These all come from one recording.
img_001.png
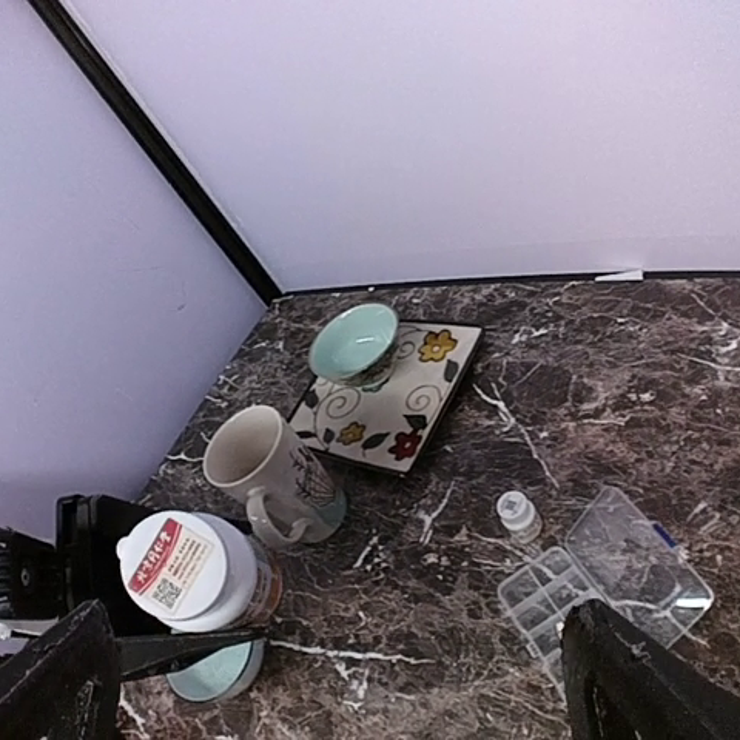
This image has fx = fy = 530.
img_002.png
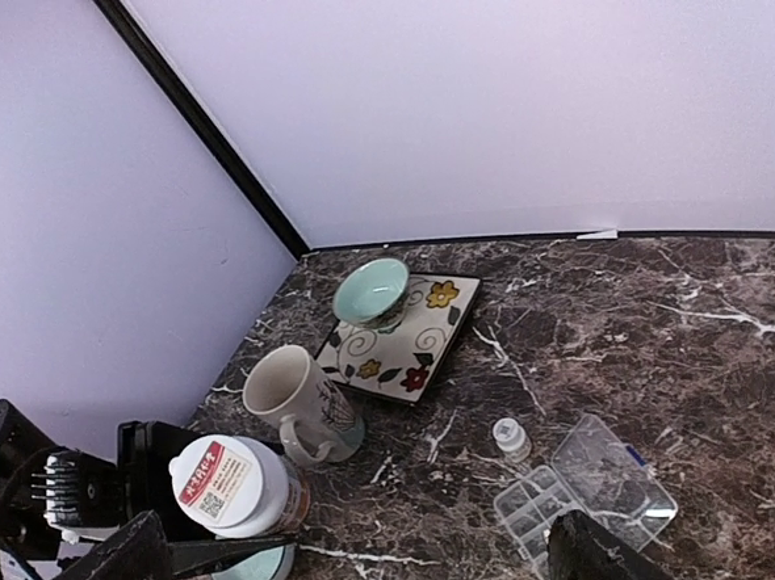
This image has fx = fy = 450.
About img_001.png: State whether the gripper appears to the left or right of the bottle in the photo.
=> left
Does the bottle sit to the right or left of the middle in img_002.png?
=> right
